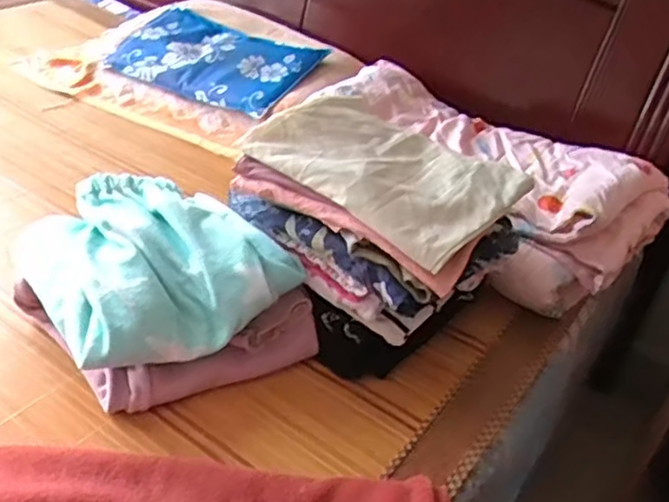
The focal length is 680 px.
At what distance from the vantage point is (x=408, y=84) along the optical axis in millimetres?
1109

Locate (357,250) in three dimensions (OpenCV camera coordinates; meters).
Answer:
(0.022, 0.000, 0.651)

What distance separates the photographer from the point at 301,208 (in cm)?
67.7

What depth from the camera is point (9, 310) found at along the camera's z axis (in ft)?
2.499

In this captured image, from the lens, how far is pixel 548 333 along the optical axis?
834mm

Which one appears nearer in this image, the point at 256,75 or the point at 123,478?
the point at 123,478

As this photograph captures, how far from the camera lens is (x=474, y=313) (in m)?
0.822

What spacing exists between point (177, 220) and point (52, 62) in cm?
78.9

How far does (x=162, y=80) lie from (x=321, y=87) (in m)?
0.294

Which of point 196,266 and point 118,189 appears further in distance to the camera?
point 118,189

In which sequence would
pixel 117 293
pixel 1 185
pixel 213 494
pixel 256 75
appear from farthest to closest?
1. pixel 256 75
2. pixel 1 185
3. pixel 117 293
4. pixel 213 494

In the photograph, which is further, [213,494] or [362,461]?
[362,461]

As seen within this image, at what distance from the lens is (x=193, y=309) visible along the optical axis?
67.9cm

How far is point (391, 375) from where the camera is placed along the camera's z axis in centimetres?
74.4

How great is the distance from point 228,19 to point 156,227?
0.729 meters

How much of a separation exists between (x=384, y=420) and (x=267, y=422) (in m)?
0.120

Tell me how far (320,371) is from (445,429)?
14.7cm

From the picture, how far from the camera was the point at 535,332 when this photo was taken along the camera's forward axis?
32.87 inches

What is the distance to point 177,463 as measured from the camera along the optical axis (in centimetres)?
60.2

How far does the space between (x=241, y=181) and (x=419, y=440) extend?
1.038ft

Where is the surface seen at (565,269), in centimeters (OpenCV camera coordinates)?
(27.4, 2.2, 80.5)

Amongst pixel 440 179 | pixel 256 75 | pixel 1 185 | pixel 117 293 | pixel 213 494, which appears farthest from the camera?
pixel 256 75

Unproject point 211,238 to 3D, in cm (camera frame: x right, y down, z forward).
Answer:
(-12.7, -1.3, 70.0)
